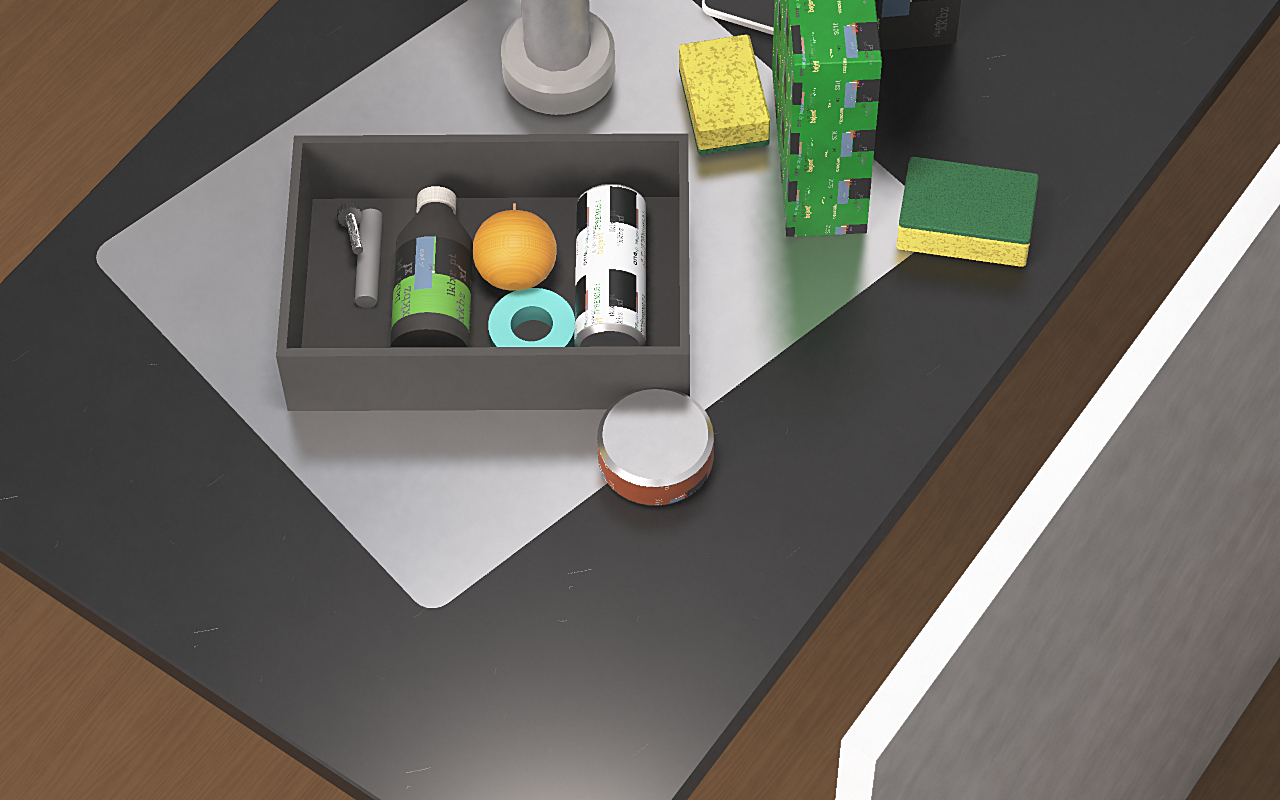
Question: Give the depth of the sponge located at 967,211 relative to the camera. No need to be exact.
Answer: It's about 226 cm away.

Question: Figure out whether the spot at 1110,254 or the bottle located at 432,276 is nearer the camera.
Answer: The bottle located at 432,276, by the look of it.

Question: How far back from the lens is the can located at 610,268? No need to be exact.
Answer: I'd estimate 222 cm.

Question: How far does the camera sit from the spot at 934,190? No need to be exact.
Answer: Looks like 228 cm.

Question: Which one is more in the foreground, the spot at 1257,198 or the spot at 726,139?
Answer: The nearer one is the spot at 1257,198.

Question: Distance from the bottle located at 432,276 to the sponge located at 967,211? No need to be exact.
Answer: Around 41 cm.

